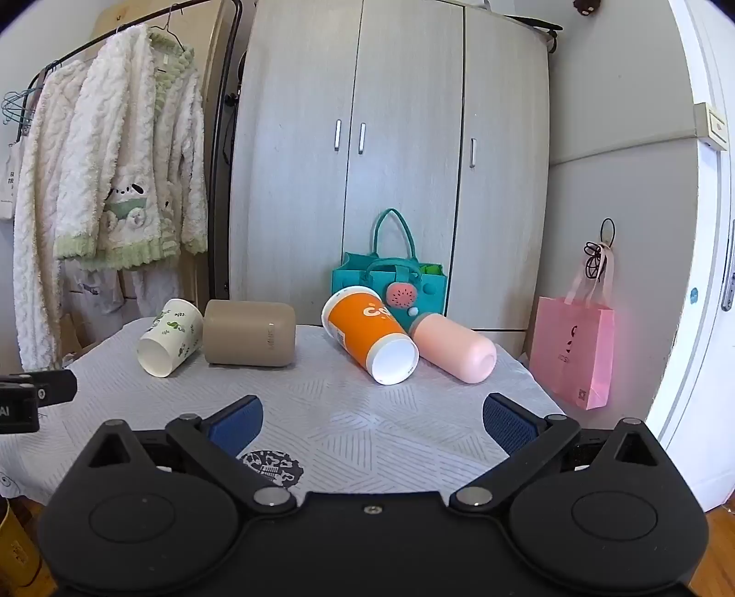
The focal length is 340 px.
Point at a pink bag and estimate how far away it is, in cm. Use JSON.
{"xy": [575, 330], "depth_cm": 81.7}
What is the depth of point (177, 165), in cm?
78.0
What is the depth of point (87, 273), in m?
0.920
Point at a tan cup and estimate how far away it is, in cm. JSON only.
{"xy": [243, 332], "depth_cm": 35.2}
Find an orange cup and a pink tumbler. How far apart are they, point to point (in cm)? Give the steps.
Orange cup: pixel (356, 318), depth ~ 41.2 cm
Pink tumbler: pixel (460, 351), depth ~ 38.8 cm
Offset across the image ~ 12.8 cm
Depth offset = 41.2 - 38.8 = 2.4 cm
Straight-line distance = sqrt(offset across the image**2 + depth offset**2) = sqrt(12.8**2 + 2.4**2) = 13.0 cm
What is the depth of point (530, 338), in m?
1.151
